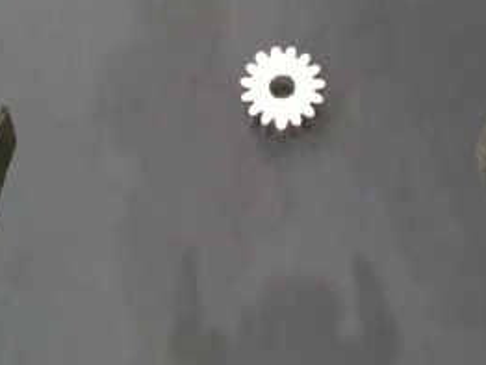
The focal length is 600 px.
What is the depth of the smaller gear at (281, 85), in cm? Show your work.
Actual span ≈ 5.1 cm
Edge pixels: (277, 130), (286, 49)
Span in pixels = √((286 − 277)² + (130 − 49)²) = 81 px
Distance from the camera = focal length × actual span ÷ span in pixels = 600 × 5.1 ÷ 81 = 37.8 cm
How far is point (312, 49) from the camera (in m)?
0.40
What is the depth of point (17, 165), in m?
0.41
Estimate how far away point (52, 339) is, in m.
0.39
